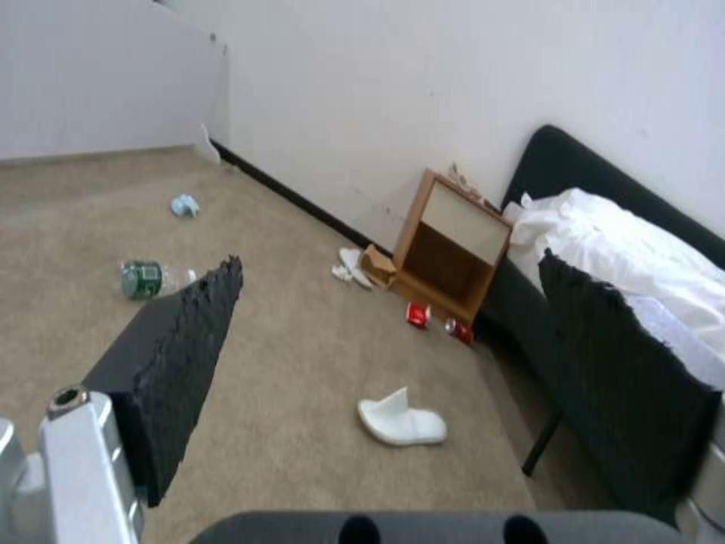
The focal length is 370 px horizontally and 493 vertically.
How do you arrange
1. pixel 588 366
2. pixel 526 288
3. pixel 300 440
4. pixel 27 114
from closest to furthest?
pixel 588 366
pixel 300 440
pixel 27 114
pixel 526 288

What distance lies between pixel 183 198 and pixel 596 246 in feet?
4.342

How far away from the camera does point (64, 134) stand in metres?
1.034

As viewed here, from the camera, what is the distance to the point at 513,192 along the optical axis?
185.5 cm

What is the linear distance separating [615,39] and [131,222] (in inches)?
81.10

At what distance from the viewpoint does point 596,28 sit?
1.681m

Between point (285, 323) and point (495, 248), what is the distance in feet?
3.350

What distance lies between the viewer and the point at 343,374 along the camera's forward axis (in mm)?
974

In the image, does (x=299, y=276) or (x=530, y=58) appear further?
(x=530, y=58)

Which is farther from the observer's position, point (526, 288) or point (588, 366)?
point (526, 288)

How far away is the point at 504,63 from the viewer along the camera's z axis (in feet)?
5.719

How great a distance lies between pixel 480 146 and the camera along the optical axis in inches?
72.24

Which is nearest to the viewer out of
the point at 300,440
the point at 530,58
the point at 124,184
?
the point at 300,440

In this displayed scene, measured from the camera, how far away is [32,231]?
78.1 cm

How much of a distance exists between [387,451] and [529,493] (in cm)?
44.9

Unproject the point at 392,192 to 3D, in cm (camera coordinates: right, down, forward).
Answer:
(14.6, -31.3, 191.0)

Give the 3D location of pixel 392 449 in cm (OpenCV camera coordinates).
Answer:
(6.5, 30.7, 84.3)

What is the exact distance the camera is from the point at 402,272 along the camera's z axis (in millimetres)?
1683

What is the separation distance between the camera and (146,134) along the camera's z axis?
1397mm

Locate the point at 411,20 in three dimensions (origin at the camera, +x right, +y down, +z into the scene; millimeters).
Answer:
(223, -897, 1734)

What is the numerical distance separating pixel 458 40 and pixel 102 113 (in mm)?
1476

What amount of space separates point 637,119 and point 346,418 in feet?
6.006

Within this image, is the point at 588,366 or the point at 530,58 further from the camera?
the point at 530,58
